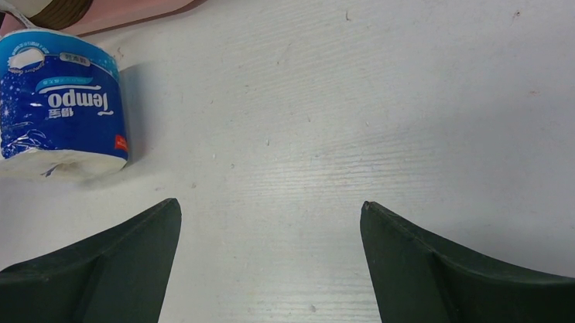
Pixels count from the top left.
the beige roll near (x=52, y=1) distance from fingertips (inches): 13.2
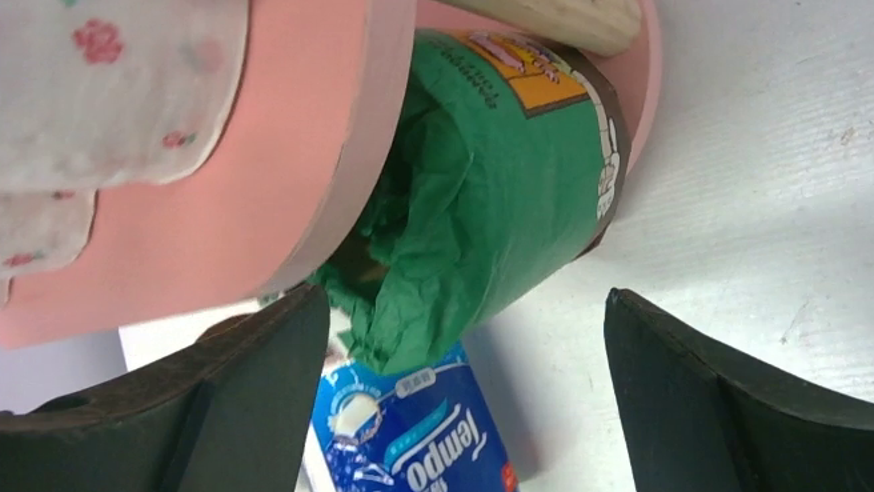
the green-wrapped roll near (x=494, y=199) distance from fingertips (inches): 1.3
